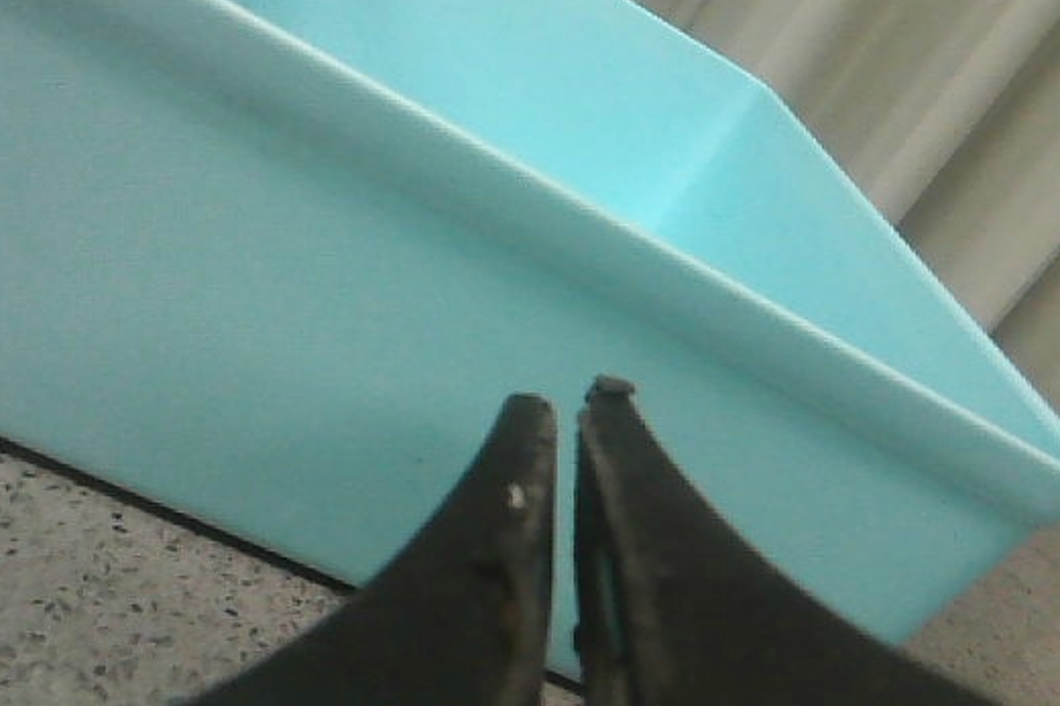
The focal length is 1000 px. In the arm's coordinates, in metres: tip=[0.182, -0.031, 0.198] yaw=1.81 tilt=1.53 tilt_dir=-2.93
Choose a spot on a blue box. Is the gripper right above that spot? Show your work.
Blue box: at (218, 251)
Spot straight below the gripper: below the picture
Offset right in the picture ≈ -0.050 m
Offset up in the picture ≈ 0.064 m
Picture right, in the arm's axes = (cos(yaw), sin(yaw)) = (cos(1.81), sin(1.81)) = (-0.237, 0.972)
Picture up, in the arm's axes = (-sin(yaw), cos(yaw)) = (-0.972, -0.237)
Move = offset right × picture right + offset up × picture up = -0.050 × (-0.237, 0.972) + 0.064 × (-0.972, -0.237) = (-0.050, -0.064) m
Goal = tip + move = (0.182, -0.031) + (-0.050, -0.064) = (0.132, -0.095) m
Length of the move = √((-0.050)² + (-0.064)²) = 0.081 m
Lined up (within 0.02 m)? 0.081 ≥ 0.02, so no
